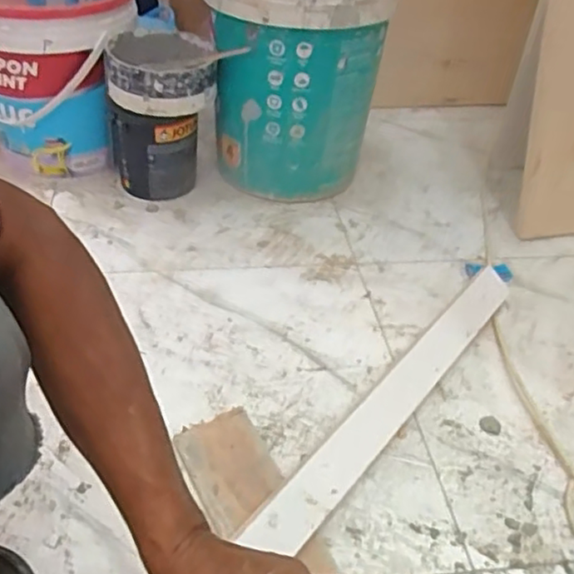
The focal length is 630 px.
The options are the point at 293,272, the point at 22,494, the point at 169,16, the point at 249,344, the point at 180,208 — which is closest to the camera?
the point at 22,494

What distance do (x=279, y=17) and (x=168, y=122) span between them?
0.776 ft

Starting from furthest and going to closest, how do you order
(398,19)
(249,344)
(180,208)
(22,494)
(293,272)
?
1. (398,19)
2. (180,208)
3. (293,272)
4. (249,344)
5. (22,494)

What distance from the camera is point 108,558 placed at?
624 mm

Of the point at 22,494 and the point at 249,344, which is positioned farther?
the point at 249,344

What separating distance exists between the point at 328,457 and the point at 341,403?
117 mm

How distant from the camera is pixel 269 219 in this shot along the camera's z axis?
107.3 cm

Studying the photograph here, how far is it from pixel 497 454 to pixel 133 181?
0.72 metres

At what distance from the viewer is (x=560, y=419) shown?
805mm

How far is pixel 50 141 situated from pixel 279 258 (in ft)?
1.46

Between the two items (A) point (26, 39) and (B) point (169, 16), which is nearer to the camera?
(A) point (26, 39)

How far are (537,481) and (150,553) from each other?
0.52 metres

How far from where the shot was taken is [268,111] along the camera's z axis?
40.04 inches

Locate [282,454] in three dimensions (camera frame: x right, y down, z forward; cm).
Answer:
(-0.7, 19.4, 73.5)

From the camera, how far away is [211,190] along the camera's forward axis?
1.13 metres

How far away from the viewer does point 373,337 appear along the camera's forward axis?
0.89 meters

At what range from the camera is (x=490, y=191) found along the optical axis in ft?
3.91

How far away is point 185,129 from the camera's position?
1024mm

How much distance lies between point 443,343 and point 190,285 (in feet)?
1.22

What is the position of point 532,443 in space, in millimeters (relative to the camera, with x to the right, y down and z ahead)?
(293, 187, 775)

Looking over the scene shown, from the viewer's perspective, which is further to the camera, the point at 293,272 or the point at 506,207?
the point at 506,207

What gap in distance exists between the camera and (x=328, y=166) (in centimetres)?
108.6

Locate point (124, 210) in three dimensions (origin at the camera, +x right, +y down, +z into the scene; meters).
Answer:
(-0.283, -0.132, 1.073)
